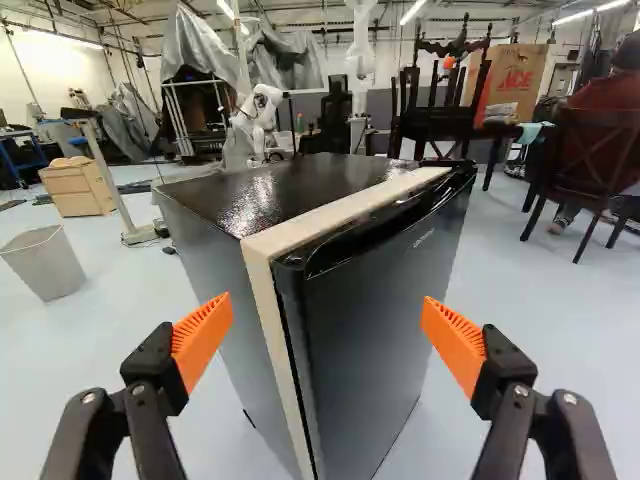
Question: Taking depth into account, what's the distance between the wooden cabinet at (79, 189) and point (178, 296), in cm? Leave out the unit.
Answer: 216

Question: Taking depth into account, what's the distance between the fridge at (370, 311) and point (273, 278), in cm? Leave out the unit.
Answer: 15

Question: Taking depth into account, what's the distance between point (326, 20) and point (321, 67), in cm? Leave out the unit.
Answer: 269

